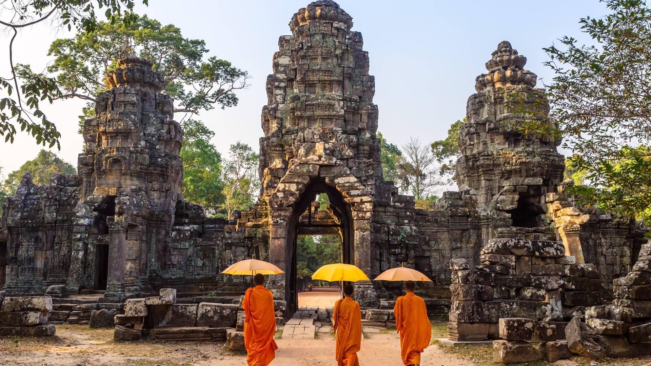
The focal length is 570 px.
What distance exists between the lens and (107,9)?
23.6 ft

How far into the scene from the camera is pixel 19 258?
1778 cm

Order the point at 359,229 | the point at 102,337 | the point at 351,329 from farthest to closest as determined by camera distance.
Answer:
the point at 359,229, the point at 102,337, the point at 351,329

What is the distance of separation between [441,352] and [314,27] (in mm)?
12515

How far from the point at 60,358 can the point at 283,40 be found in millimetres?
14722

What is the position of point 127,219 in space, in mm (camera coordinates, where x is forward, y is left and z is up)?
(15492, 5400, -987)

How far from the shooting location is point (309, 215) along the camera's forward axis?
15.2 m

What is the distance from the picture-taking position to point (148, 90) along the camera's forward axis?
62.6 ft

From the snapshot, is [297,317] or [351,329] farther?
[297,317]

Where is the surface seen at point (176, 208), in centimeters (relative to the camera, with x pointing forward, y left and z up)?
(1912, 503, -88)

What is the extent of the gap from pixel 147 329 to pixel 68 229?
935cm

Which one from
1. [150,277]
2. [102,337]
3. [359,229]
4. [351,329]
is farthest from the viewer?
[150,277]

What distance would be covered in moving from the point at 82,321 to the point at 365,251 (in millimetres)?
7048

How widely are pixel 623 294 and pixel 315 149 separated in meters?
7.40

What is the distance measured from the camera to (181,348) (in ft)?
30.0

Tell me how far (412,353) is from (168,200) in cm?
1277

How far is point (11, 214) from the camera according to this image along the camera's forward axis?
714 inches

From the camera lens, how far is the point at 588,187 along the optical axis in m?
9.57

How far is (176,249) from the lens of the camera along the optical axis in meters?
17.5

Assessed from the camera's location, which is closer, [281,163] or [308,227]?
[281,163]

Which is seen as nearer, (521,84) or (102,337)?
(102,337)

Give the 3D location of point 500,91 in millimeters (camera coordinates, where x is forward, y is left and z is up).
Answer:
(12797, -3948, 2071)

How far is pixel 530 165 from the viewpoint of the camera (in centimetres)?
1788
